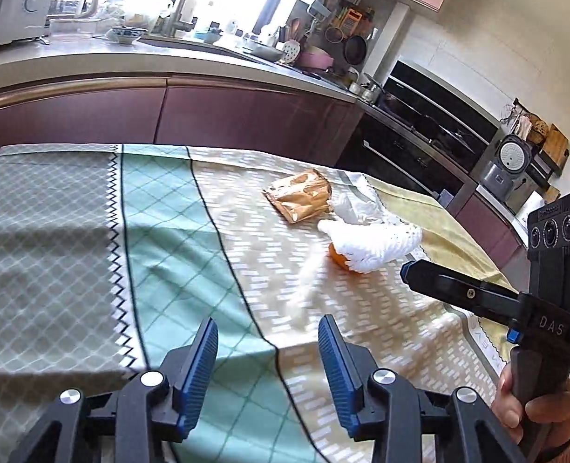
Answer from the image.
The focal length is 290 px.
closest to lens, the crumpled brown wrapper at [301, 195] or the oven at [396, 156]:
the crumpled brown wrapper
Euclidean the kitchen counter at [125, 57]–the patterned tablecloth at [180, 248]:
44 cm
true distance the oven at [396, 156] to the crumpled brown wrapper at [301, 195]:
154 cm
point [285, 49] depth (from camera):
149 cm
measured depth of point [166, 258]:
20 cm
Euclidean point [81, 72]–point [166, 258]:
41 cm
